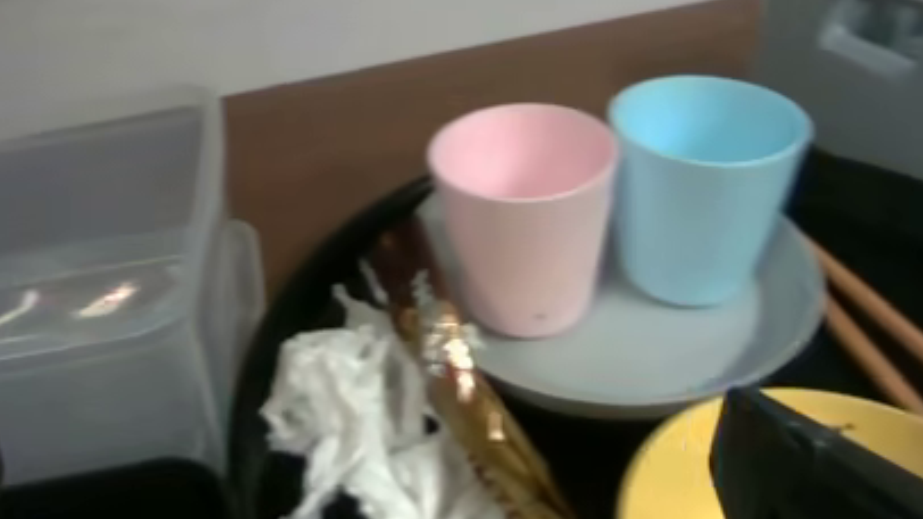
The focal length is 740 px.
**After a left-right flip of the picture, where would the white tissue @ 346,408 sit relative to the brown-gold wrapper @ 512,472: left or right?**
right

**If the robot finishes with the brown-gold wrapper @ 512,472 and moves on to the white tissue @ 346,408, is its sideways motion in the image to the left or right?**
left

